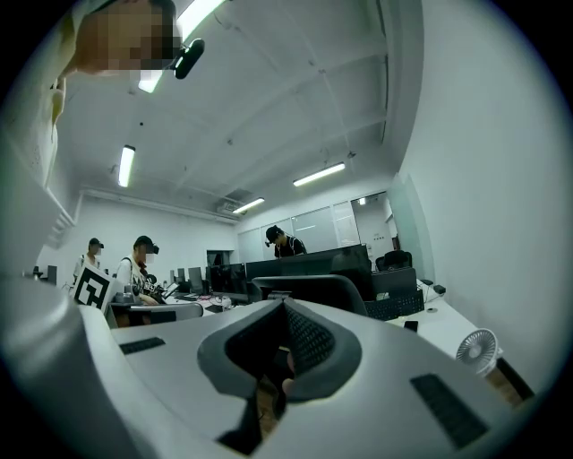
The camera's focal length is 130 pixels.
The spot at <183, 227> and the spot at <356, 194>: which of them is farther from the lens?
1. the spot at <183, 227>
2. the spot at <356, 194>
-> 1
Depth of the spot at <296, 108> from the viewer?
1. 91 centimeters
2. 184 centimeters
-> 2
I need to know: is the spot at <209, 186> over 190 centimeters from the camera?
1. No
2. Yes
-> 2
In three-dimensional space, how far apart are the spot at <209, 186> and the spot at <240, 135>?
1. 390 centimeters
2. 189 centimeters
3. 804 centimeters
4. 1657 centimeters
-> 2
